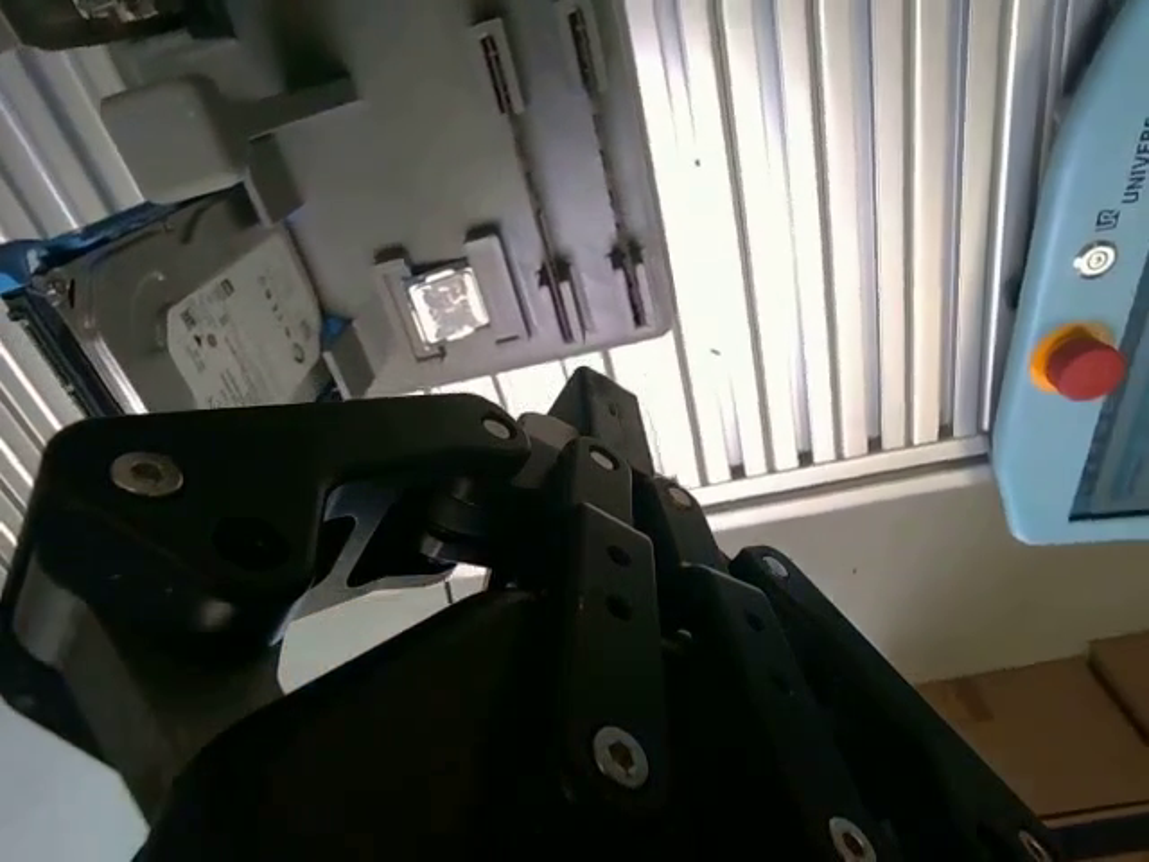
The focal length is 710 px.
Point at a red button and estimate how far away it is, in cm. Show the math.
Position in the image: (1087, 367)
Endpoints: (1061, 345), (1108, 392)
Size in the image = √((1108 - 1061)² + (392 - 345)²) = 66 px
Physical size ≈ 3.1 cm
Depth = focal length · physical size / size in the image = 710 · 3.1 / 66 = 33.3 cm
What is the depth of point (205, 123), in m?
0.19
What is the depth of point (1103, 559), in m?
0.46
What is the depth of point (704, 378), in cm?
39.0
